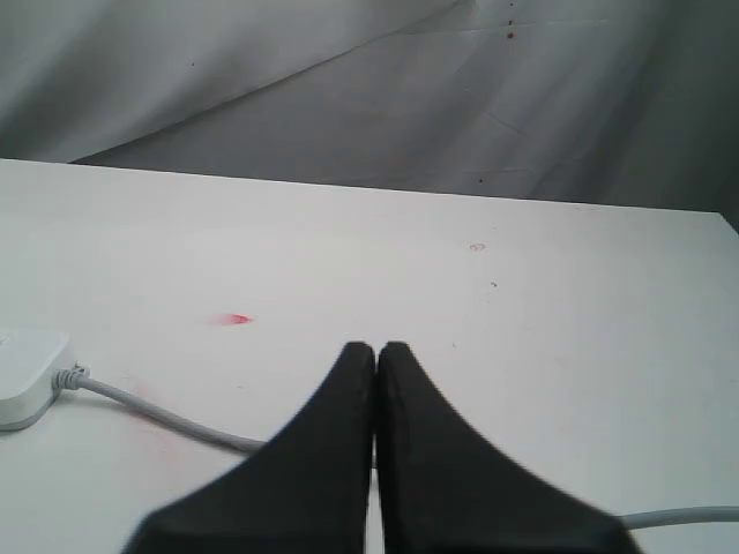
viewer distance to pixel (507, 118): 98.4 centimetres.
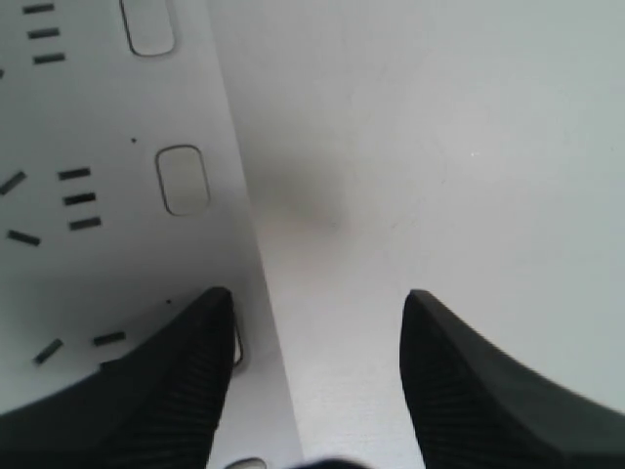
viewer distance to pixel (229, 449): 12.3 centimetres.
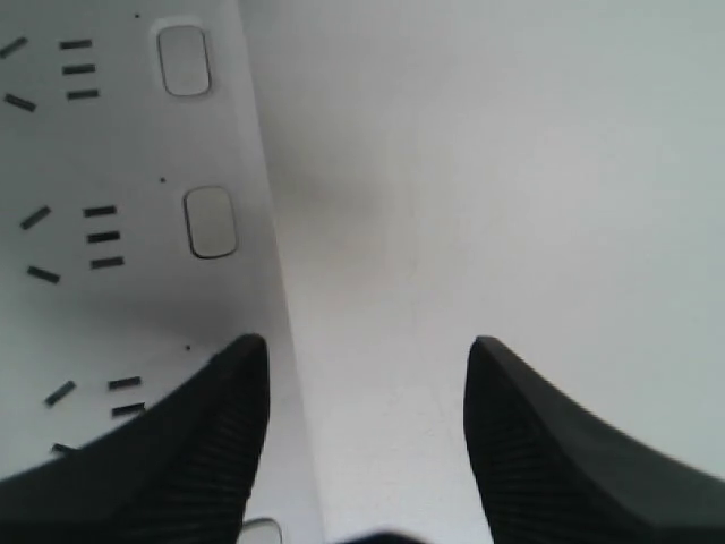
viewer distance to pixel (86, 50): 14.1 centimetres.
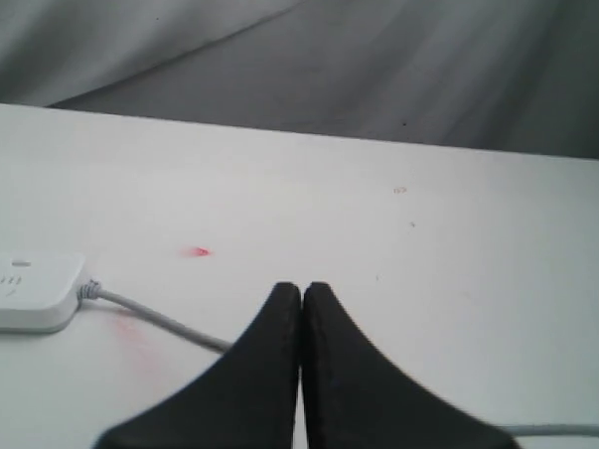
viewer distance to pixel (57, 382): 35.2 centimetres.
